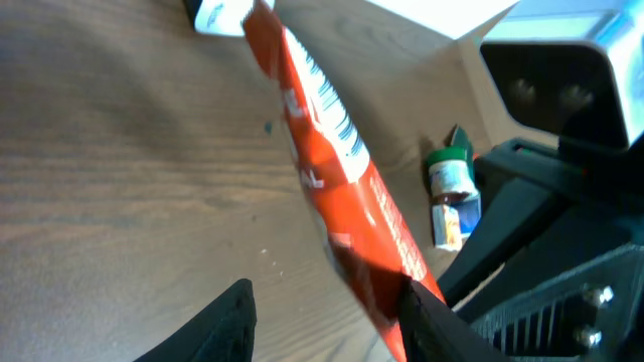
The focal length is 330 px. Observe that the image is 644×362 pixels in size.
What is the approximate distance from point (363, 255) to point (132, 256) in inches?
9.49

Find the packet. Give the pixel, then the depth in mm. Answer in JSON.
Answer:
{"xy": [332, 171], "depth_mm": 80}

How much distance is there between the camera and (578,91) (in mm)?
92

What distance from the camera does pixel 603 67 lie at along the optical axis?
0.081 metres

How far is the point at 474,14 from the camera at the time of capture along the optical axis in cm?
85.0

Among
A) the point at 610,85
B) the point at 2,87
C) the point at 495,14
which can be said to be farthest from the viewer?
the point at 495,14

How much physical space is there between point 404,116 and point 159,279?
1.640 ft

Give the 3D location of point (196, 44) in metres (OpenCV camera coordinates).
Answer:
(-0.139, -0.148, 0.352)

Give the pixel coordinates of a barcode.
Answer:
(337, 113)

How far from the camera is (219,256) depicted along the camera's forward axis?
30.8 centimetres

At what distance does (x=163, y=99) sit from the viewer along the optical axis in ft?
1.022

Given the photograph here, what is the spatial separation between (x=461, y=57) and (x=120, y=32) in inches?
35.61

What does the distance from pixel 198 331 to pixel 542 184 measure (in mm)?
130

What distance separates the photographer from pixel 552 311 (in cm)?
10.4

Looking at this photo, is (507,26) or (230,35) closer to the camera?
(507,26)

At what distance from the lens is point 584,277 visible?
3.85 inches

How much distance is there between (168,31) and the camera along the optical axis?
0.334 m

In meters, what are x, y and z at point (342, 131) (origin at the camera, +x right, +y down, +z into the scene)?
(0.004, -0.012, 0.080)

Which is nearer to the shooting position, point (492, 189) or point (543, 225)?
point (543, 225)
